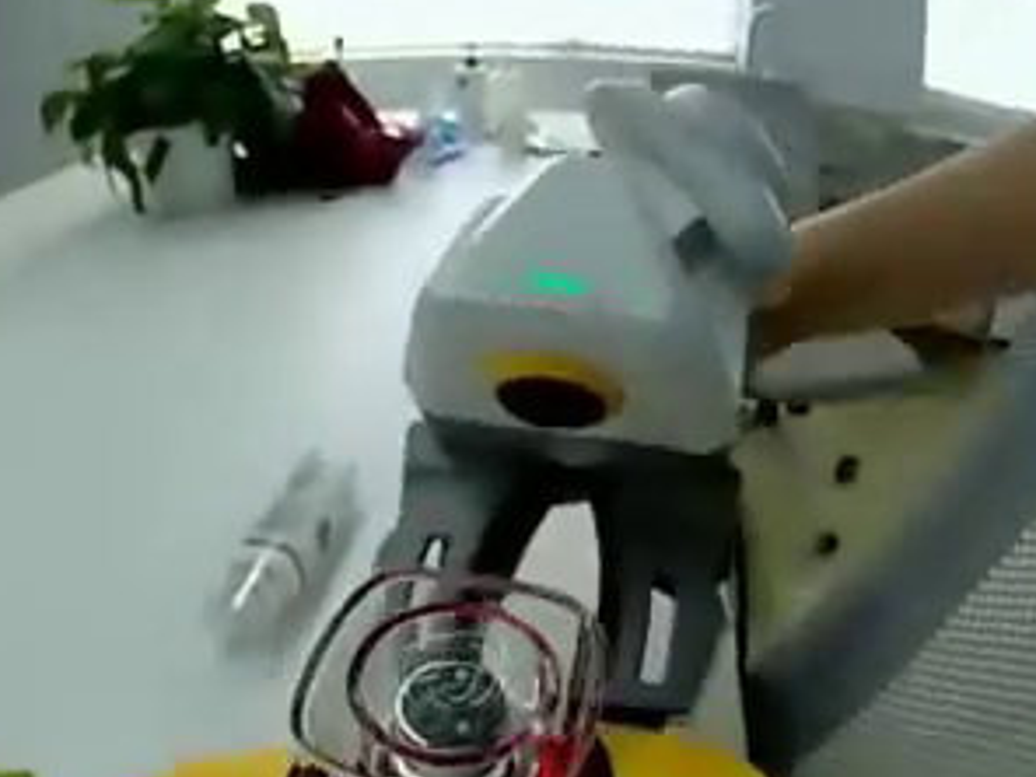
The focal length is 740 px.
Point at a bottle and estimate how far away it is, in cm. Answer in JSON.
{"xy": [285, 558], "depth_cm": 31.9}
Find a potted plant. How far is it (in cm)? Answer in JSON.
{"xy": [162, 110], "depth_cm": 88.6}
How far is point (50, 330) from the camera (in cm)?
64.2
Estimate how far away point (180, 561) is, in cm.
35.7
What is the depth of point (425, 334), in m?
0.146
